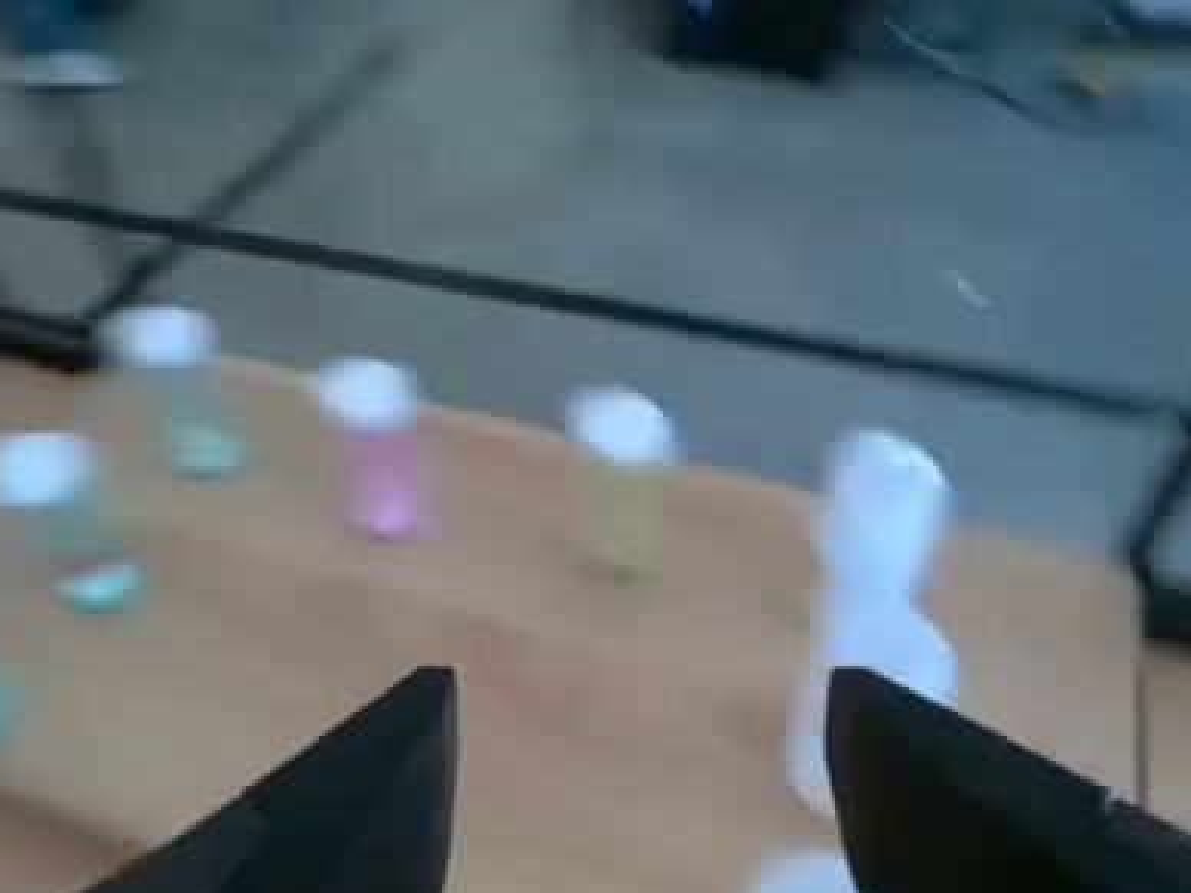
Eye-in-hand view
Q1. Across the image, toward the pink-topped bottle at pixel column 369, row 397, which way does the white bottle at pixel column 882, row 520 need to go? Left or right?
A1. Left

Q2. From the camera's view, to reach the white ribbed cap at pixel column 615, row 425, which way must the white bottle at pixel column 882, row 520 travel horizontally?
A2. Left

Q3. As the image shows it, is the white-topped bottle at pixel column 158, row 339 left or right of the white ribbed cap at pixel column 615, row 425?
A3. Left

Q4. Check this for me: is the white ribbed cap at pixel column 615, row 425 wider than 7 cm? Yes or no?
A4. No

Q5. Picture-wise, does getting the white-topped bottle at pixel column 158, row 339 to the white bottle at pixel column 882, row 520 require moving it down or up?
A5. Down

